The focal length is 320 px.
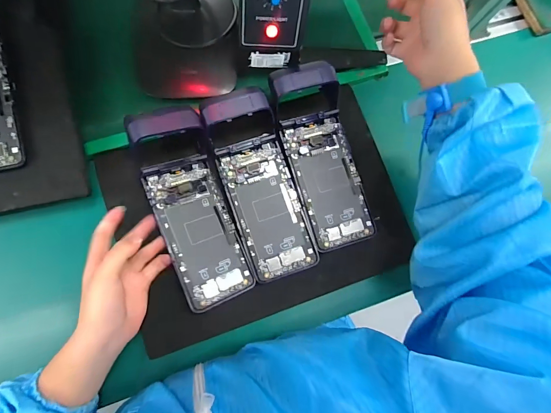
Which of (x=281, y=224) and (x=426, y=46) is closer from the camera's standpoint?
(x=426, y=46)

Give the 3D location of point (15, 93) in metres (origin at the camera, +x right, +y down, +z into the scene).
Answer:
(-0.279, -0.122, 0.331)

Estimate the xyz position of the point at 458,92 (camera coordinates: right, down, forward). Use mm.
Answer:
(164, -103, 296)

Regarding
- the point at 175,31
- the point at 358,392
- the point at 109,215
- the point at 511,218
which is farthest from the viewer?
the point at 175,31

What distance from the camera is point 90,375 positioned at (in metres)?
0.287

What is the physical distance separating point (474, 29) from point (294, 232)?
371mm

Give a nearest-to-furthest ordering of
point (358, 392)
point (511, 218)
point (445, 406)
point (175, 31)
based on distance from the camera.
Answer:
point (445, 406) → point (358, 392) → point (511, 218) → point (175, 31)

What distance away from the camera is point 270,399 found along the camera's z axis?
252mm

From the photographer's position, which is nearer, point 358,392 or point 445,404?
point 445,404

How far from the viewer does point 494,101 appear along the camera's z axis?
0.280 meters

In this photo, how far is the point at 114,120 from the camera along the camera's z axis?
14.76 inches

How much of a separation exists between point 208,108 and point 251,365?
0.275 m

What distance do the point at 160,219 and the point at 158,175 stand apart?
50 millimetres

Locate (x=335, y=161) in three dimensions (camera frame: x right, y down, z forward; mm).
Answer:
(74, -57, 404)

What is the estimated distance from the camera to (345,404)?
0.231 m

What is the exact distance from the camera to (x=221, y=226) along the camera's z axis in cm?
37.0

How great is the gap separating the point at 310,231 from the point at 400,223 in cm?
11.9

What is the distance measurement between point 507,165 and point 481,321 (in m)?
0.131

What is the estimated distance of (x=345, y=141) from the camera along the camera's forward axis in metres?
0.409

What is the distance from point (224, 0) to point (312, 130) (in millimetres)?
199

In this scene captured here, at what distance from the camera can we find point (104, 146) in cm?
37.2

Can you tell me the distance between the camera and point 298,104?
0.424 m

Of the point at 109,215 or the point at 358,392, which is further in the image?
the point at 109,215
